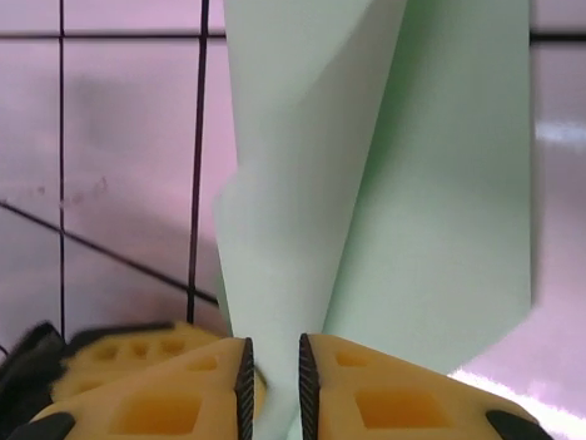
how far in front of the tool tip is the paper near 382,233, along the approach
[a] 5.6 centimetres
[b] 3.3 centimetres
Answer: [a] 5.6 centimetres
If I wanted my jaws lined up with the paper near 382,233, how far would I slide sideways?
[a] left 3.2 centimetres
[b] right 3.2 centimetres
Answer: [b] right 3.2 centimetres
